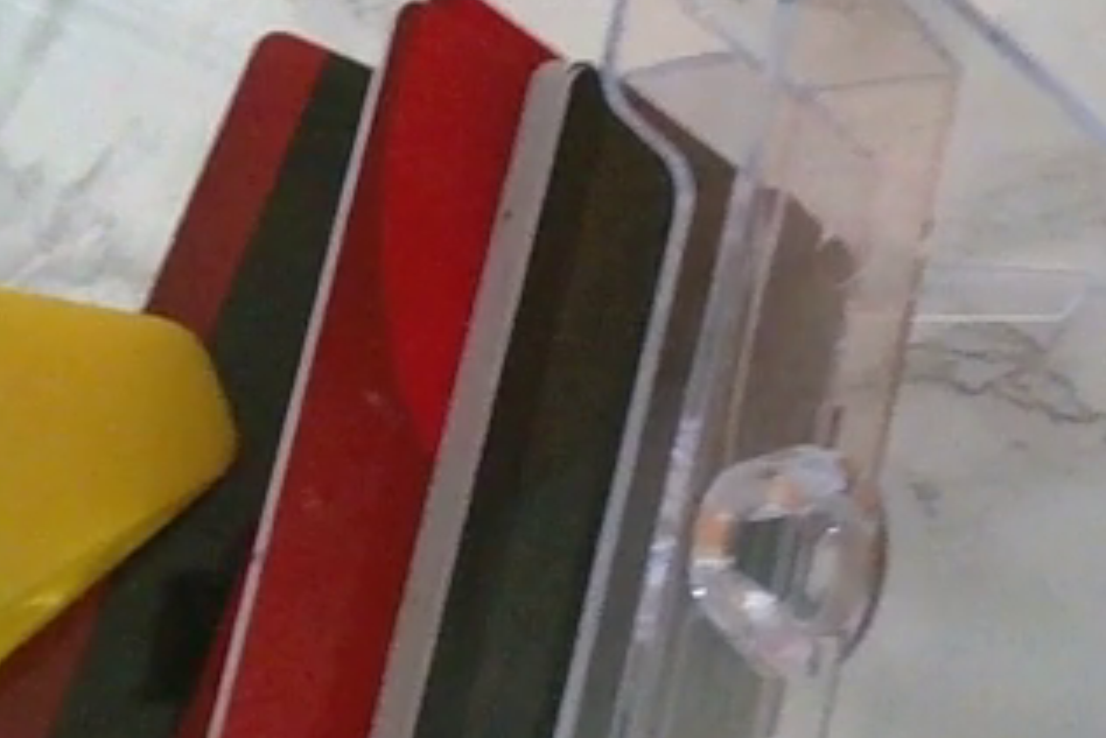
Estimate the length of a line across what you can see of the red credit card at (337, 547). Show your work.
True size ≈ 1.2 cm
Endpoints: (261, 530), (408, 563)
Size in pixels = √((408 - 261)² + (563 - 530)²) = 151 px
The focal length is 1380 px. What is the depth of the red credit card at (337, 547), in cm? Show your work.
Distance from the camera = focal length · true size / size in pixels = 1380 · 1.2 / 151 = 11.0 cm
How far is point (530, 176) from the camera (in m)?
0.120
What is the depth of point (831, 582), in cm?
11.1
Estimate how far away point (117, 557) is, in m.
0.124
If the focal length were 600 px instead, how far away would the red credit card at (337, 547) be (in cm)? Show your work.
Distance from the camera = focal length · true size / size in pixels = 600 · 1.2 / 151 = 4.8 cm
